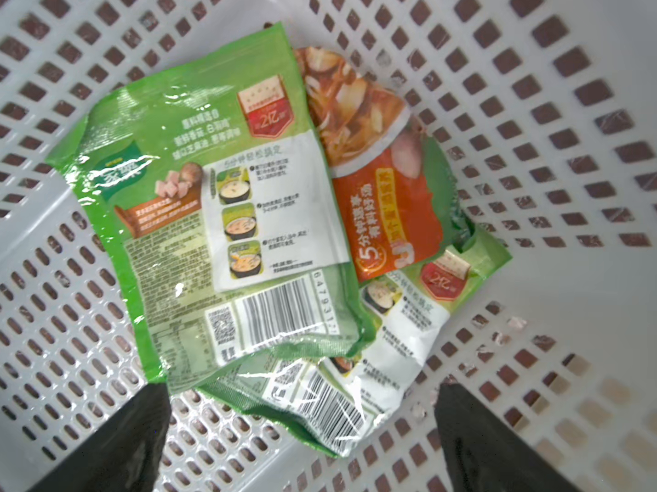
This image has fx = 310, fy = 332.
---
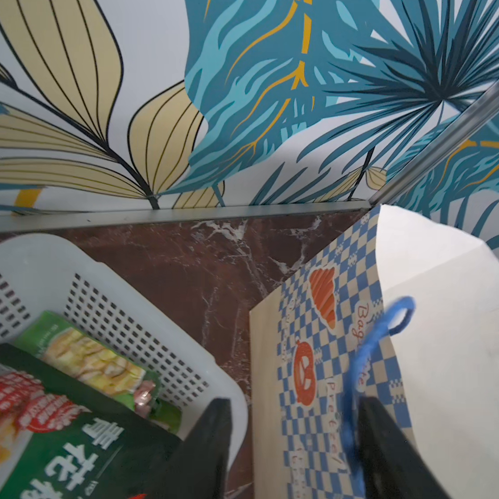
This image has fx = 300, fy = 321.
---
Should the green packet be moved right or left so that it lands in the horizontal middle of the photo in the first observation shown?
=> right
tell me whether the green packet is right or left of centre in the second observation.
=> left
